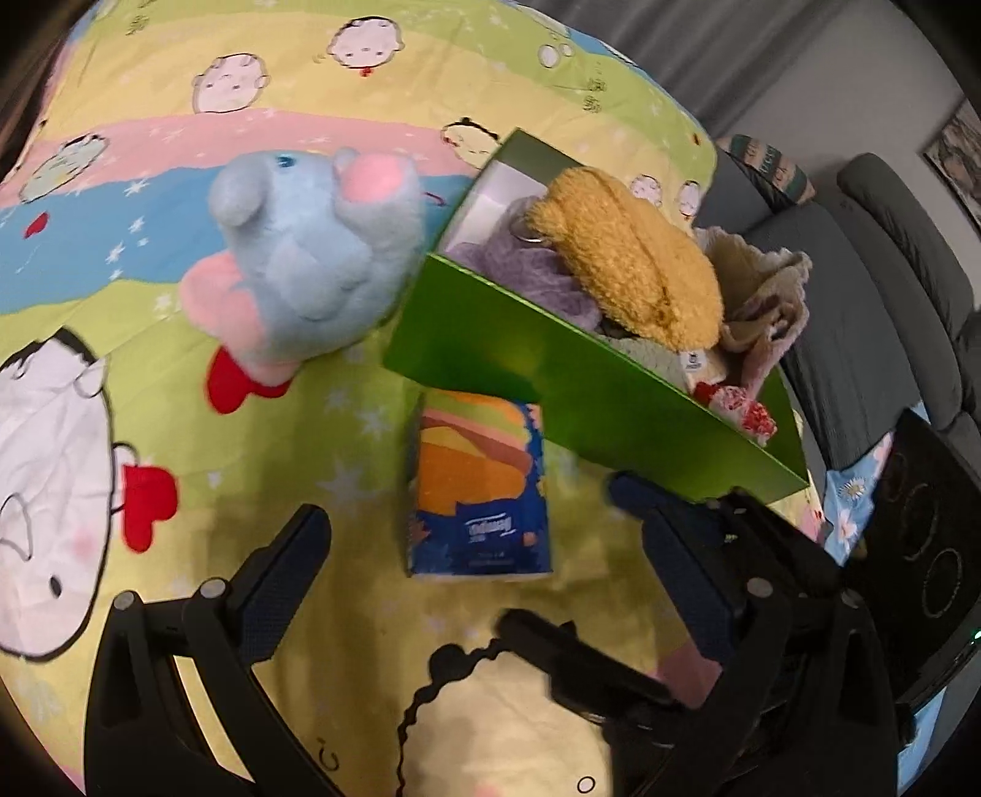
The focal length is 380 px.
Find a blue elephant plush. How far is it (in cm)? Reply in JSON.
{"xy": [307, 258], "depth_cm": 10.9}
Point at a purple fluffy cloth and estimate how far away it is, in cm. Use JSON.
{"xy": [534, 270], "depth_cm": 15.6}
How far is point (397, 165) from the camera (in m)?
0.10
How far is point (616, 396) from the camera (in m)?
0.15
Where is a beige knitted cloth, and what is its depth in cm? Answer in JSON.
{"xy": [767, 289], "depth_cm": 15.9}
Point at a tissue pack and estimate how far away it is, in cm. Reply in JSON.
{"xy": [479, 485], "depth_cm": 12.8}
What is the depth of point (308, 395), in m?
0.14
